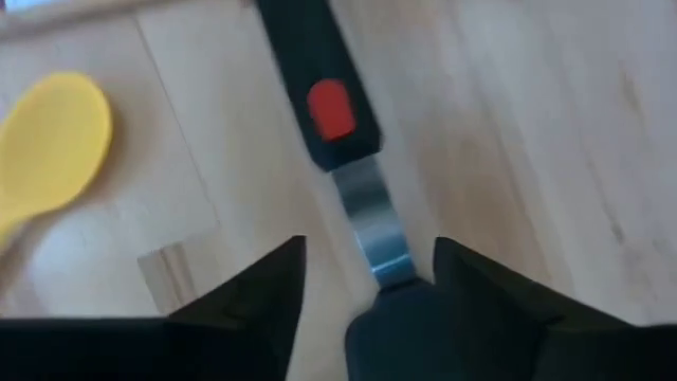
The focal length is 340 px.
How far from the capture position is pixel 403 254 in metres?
0.137

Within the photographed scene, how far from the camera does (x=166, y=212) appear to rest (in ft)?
0.505

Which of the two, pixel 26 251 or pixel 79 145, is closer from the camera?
pixel 79 145

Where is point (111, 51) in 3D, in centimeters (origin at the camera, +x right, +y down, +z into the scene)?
(-9.9, -6.2, 14.8)

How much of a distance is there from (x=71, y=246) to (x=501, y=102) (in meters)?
0.203

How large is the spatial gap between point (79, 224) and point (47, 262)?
2.6cm

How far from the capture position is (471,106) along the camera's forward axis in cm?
14.0

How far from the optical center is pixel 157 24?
0.145m

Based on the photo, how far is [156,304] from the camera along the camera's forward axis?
159 millimetres

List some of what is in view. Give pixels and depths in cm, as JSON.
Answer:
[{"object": "spoon", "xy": [48, 133], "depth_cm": 14.2}]

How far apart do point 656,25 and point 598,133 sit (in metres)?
0.045

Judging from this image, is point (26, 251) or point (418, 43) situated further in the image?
point (26, 251)

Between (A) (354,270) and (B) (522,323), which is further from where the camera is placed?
(A) (354,270)

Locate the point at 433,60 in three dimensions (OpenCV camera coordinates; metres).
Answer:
(0.038, -0.054, 0.139)

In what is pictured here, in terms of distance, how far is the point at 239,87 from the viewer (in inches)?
5.74

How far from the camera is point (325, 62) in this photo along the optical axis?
113mm

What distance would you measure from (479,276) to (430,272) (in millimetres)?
76

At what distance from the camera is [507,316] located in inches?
2.54
